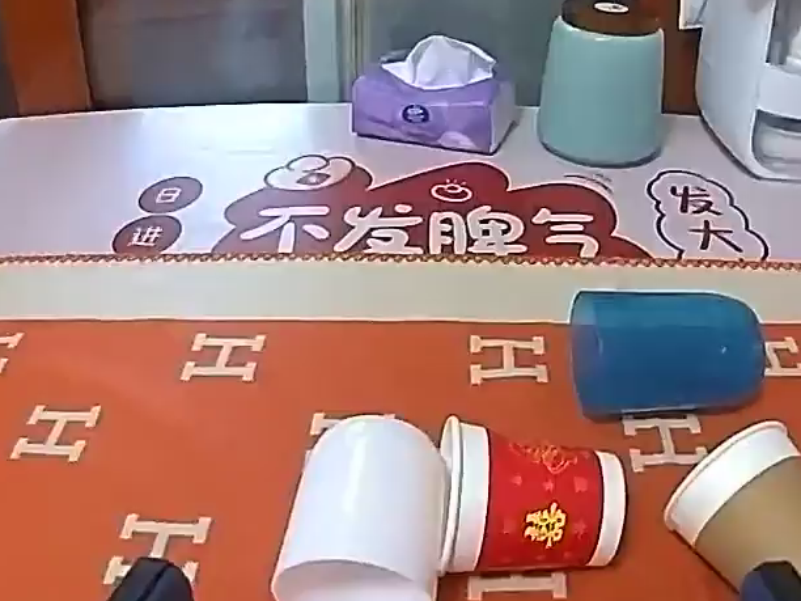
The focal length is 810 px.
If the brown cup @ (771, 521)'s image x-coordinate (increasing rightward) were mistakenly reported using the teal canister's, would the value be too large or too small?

Too small.

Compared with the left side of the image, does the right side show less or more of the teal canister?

More.

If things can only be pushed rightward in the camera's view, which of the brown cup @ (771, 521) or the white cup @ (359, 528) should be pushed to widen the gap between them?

The brown cup.

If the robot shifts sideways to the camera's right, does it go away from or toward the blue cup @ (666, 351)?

Toward.

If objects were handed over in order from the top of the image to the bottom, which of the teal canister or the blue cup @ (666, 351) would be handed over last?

The blue cup.

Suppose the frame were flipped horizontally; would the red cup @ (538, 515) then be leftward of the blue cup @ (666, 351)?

No.

